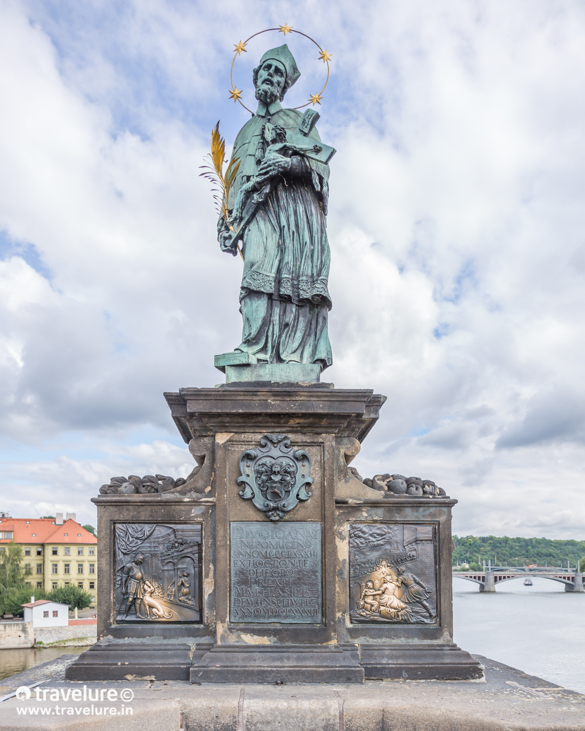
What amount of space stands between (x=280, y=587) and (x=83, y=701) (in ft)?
6.27

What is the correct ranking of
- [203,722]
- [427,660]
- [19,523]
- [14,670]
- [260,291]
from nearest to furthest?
[203,722]
[427,660]
[260,291]
[14,670]
[19,523]

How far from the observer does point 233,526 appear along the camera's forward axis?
6.17 m

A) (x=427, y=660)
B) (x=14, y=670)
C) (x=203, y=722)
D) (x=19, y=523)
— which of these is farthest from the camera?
(x=19, y=523)

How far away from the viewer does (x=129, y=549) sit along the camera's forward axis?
6.25 meters

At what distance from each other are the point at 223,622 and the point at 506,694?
2.56 m

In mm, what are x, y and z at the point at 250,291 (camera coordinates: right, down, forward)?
(-465, -823, 7102)

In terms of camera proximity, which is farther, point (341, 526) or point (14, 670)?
point (14, 670)

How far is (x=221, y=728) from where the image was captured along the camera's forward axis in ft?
16.4

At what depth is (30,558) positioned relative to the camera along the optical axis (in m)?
64.8

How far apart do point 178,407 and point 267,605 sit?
2131 millimetres

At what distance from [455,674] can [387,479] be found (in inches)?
74.9

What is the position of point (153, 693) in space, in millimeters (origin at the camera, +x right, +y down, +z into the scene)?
(-1167, 2743, 5348)

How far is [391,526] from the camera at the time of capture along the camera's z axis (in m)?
6.38

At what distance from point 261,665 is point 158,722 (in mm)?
1097

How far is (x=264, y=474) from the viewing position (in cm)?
618

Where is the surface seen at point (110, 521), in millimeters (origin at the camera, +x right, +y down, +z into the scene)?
(-1788, 1533, 6270)

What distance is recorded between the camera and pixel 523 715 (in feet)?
16.1

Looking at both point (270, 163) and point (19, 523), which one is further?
point (19, 523)

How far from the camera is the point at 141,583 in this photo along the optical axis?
6176 millimetres

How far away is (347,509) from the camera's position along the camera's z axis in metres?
6.34

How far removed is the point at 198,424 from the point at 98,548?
1540 mm

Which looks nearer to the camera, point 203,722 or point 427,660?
point 203,722
